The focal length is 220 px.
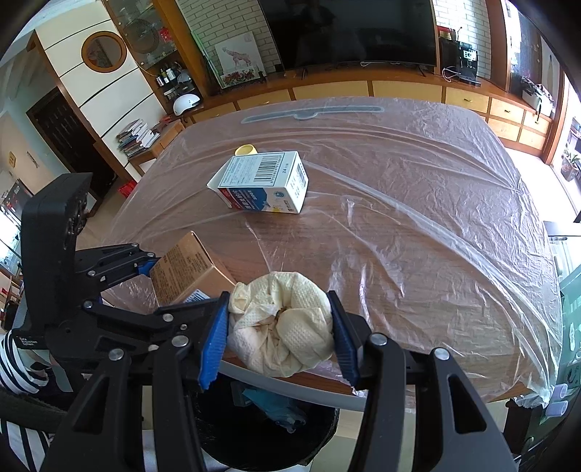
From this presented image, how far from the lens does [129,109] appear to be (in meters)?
1.431

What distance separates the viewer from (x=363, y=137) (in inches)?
10.46

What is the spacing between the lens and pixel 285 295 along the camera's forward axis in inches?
4.24

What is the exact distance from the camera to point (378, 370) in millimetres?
61

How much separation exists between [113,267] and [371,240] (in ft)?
0.734

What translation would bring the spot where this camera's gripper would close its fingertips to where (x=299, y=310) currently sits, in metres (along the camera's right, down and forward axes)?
(0.008, -0.007, -0.031)

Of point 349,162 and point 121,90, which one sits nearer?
point 349,162

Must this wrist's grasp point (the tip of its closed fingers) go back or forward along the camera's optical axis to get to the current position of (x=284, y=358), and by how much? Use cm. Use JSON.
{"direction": "back", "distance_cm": 3.5}

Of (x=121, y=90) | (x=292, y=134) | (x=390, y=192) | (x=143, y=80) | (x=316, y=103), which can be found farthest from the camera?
(x=143, y=80)

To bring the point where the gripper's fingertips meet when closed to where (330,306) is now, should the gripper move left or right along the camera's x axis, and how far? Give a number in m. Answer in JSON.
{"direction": "right", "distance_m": 0.022}

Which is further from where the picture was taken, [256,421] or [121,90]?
[121,90]

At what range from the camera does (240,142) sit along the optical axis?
345mm

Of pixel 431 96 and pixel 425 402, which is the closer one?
pixel 425 402

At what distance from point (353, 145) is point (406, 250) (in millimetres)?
163

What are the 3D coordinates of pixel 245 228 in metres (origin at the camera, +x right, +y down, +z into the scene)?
(-0.037, -0.018, 0.233)

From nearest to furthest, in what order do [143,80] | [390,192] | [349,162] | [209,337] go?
[209,337], [390,192], [349,162], [143,80]

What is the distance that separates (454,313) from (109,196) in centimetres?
362.9

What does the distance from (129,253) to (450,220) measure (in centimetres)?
31.1

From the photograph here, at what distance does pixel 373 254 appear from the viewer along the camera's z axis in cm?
17.5

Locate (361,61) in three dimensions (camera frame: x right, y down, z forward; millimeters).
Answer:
(620, -1412, 1193)

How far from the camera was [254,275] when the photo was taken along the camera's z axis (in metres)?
0.199

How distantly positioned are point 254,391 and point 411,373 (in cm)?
33.7

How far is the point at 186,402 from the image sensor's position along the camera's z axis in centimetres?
5.1

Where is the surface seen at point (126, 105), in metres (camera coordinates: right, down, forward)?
(-1.413, -1.290, 1.391)

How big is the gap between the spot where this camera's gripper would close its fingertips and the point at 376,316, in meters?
0.074

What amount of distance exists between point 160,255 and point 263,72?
204.9 centimetres

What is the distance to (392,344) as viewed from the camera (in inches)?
2.77
